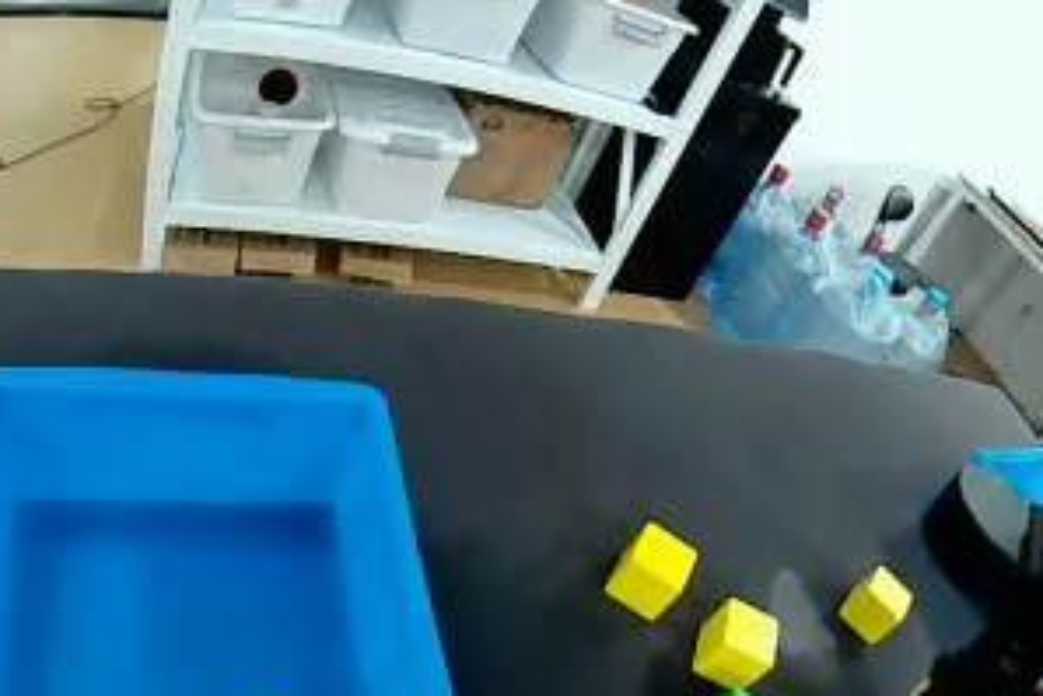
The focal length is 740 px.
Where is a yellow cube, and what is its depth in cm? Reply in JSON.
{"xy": [736, 652], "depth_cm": 33.5}
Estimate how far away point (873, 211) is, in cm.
248.7
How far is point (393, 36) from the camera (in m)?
1.258
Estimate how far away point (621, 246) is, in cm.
179.8
